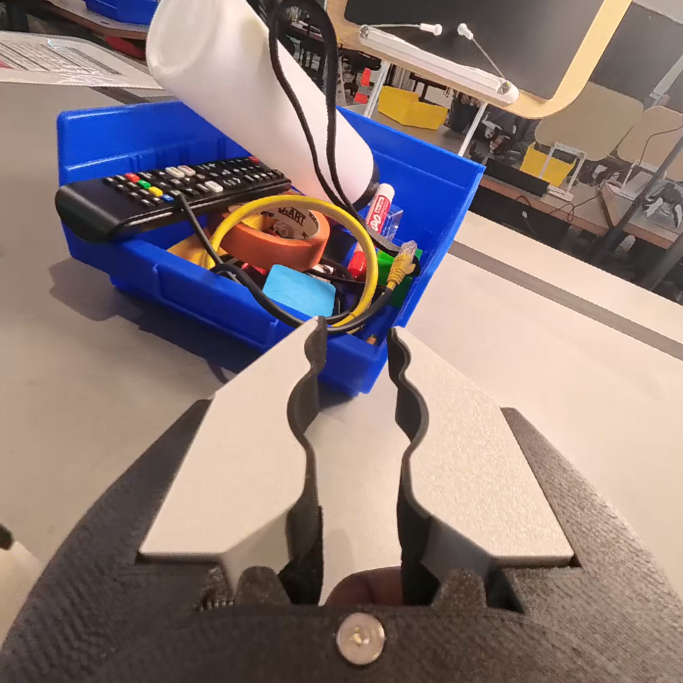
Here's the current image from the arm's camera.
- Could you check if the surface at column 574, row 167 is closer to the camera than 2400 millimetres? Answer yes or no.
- yes
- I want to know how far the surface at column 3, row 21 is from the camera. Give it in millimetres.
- 1778 millimetres
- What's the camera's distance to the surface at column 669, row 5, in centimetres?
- 381.7 centimetres
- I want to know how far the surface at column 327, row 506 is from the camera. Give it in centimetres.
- 19.7 centimetres
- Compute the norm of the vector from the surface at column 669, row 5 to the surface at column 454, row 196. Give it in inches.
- 214.5 inches
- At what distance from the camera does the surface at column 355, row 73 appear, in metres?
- 4.536 metres
